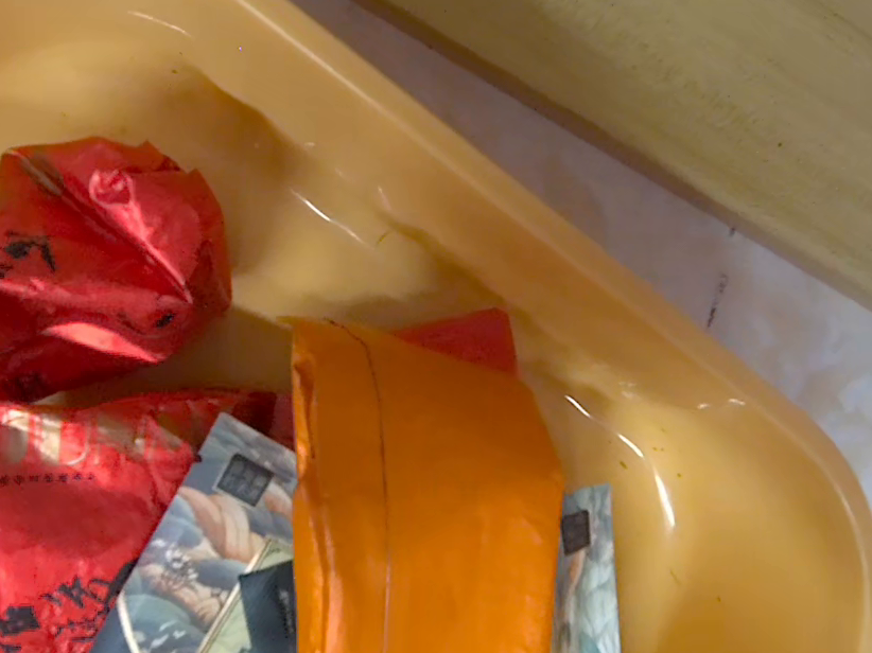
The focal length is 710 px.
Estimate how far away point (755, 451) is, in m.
0.165
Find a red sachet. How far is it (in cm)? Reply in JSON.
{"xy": [55, 288], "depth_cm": 13.7}
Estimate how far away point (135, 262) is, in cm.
14.2
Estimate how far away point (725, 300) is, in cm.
21.6
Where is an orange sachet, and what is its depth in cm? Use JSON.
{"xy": [431, 470], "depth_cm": 14.5}
